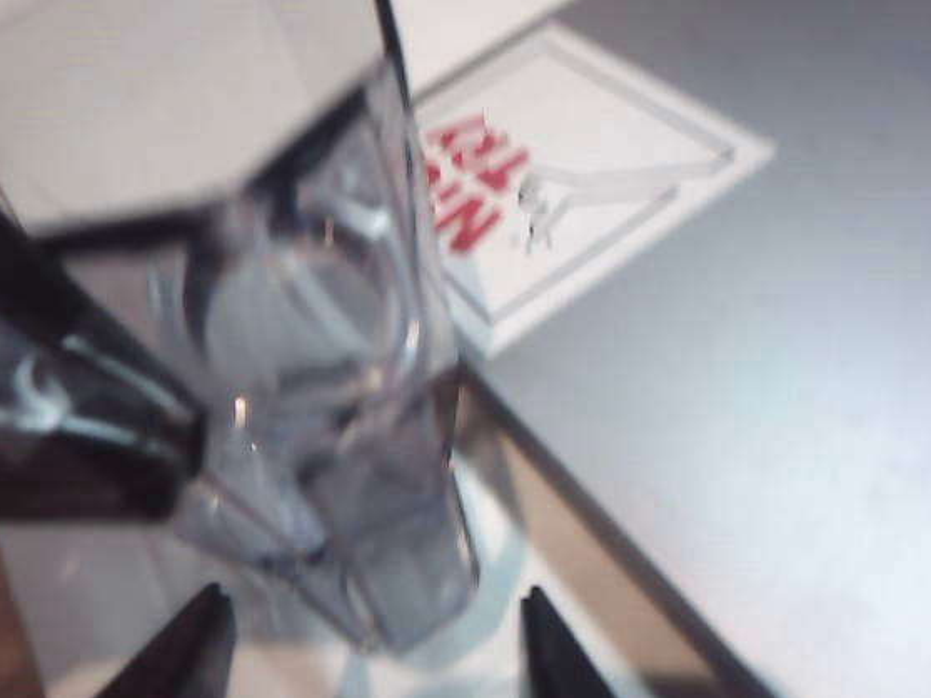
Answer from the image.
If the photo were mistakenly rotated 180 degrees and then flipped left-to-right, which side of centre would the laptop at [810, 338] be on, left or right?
right
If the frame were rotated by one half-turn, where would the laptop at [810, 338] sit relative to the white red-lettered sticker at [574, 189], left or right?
left
